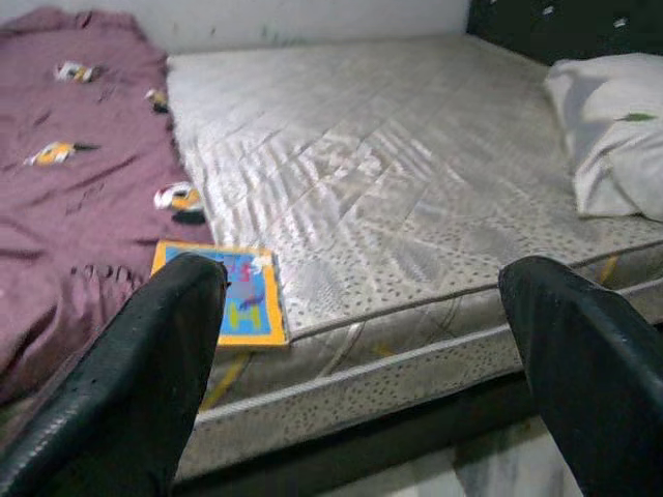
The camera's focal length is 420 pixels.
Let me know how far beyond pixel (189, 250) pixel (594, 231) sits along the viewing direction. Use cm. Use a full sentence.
The depth of pixel (594, 231) exceeds that of pixel (189, 250) by 11.5cm.
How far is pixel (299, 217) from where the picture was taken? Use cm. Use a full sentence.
From where the picture was taken, pixel (299, 217) is about 71.1cm away.
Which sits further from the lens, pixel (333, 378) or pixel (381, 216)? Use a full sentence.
Of the two, pixel (381, 216) and pixel (333, 378), the farther is pixel (381, 216).
